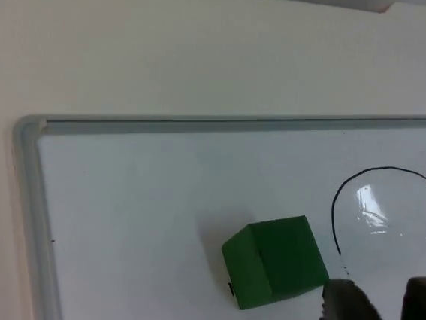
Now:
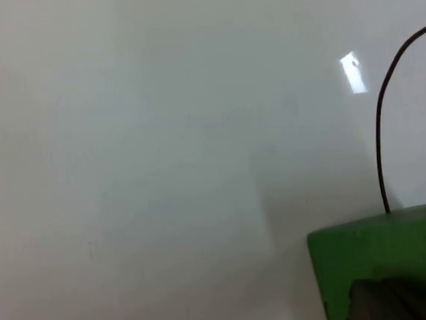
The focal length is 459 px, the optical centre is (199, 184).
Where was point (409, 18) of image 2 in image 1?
[351, 170]
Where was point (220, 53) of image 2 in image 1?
[267, 184]
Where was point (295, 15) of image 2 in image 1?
[297, 170]
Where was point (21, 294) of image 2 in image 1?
[202, 261]
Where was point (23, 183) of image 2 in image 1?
[201, 225]
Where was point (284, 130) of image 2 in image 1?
[294, 215]
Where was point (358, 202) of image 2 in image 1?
[328, 247]
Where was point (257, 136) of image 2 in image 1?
[282, 216]
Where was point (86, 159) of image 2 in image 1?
[220, 219]
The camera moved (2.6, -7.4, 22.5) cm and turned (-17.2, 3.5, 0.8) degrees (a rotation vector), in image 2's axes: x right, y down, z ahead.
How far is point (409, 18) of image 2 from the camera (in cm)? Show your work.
Same point in image 1: (351, 170)
Lens distortion: small
Corrected for the turn = (351, 170) rotated by (17.2, -3.5, -0.8) degrees = (327, 26)
Shift in x = 327 - 409 = -82 px
Pixels from centre = 327 - 199 = 128 px
Depth = (focal length · move right - pixels from centre · move ahead) / shift = (459 · 2.6 - 128 · 22.5) / (-82) = (1193.4 - 2880) / (-82) = -1686.6 / (-82) = 20.6 cm
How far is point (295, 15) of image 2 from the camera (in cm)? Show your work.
Same point in image 1: (297, 170)
Lens distortion: small
Corrected for the turn = (297, 170) rotated by (17.2, -3.5, -0.8) degrees = (271, 26)
Shift in x = 271 - 295 = -24 px
Pixels from centre = 271 - 199 = 72 px
Depth = (focal length · move right - pixels from centre · move ahead) / shift = (459 · 2.6 - 72 · 22.5) / (-24) = (1193.4 - 1620) / (-24) = -426.6 / (-24) = 17.8 cm
